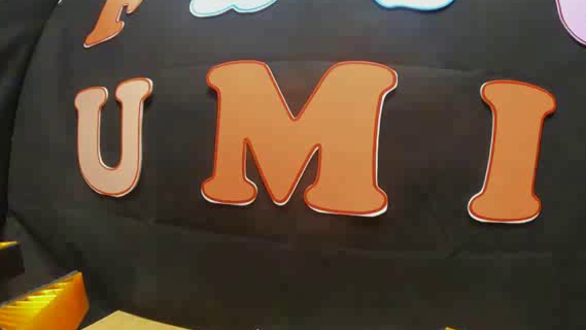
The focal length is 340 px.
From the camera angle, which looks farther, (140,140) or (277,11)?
(140,140)

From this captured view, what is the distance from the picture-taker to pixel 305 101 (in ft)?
1.926

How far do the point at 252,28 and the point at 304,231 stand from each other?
46.7 centimetres

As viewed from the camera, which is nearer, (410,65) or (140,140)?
(410,65)

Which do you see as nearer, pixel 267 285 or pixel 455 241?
pixel 455 241

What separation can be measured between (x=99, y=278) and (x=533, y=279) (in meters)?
1.097

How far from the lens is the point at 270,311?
2.185 ft

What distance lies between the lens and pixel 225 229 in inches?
26.33

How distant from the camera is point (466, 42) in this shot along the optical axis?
506 mm

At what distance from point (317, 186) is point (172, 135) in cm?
33.6

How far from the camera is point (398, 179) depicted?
1.811ft

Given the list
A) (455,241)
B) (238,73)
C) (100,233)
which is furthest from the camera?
(100,233)

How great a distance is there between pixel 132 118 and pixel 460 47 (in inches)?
27.61

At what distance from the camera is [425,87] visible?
1.732 ft

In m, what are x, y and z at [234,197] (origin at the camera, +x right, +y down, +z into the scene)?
(-0.116, 0.070, 0.648)

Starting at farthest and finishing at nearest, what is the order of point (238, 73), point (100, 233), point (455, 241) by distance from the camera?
point (100, 233) → point (238, 73) → point (455, 241)

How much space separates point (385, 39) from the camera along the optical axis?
0.546 m

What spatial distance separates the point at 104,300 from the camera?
0.806 m

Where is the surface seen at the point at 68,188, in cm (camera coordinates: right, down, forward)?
(-65.0, 5.0, 79.7)

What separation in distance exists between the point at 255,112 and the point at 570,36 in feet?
2.151

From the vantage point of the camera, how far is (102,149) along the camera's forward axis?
751 mm

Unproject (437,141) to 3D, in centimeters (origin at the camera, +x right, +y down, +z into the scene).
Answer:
(24.1, -4.9, 52.8)

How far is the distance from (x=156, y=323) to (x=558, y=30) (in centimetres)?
122.6
